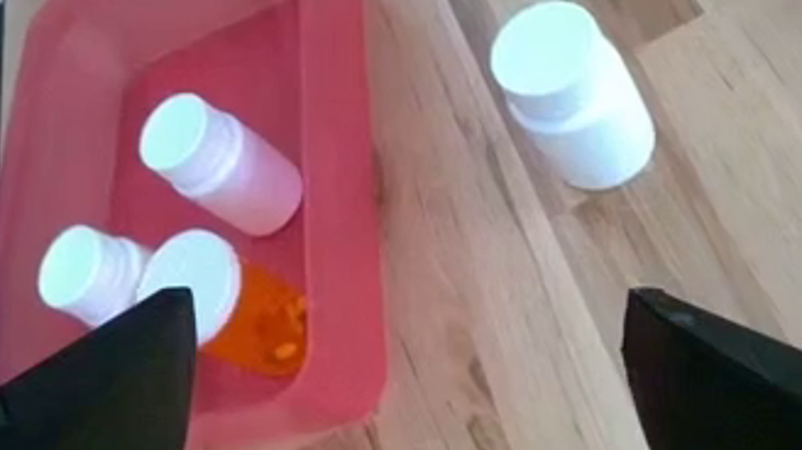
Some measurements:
Which half of the photo would a careless crop have to discard to lose the white bottle at pixel (573, 99), right or left?
Right

Right or left: which direction should I push the red basket at pixel (221, 18) to widen its gap from the photo's centre line?
Left

